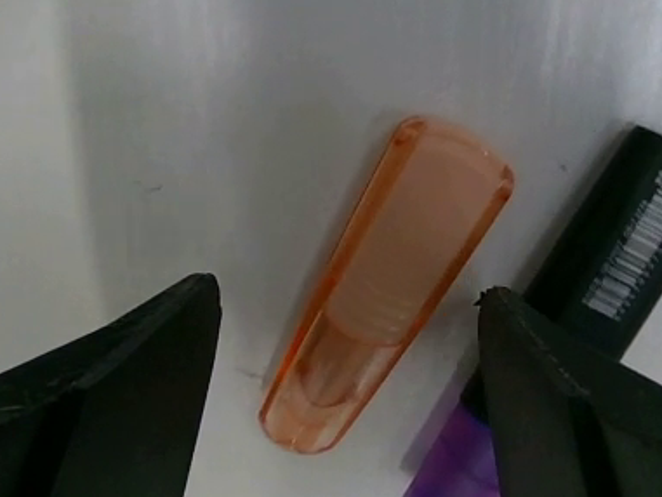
From the look of it, point (108, 466) is 9.6 centimetres from the camera.
The 3D distance between the purple-capped black marker seen at (624, 242) and the peach marker seen at (386, 282) comes to 5.0 centimetres.
From the camera's viewpoint, the farther of point (228, 254) and point (160, 456) is point (228, 254).
The depth at the purple-capped black marker seen at (624, 242) is 13.7 centimetres.
A straight line from point (108, 466) to point (527, 79) would be 10.5 centimetres long.
From the look of it, the peach marker seen at (386, 282) is 14.3 centimetres from the camera.
The range from the camera to point (527, 79) is 13.9 centimetres.
Taking depth into account, point (473, 225) and point (633, 244) are 3.3 centimetres apart.
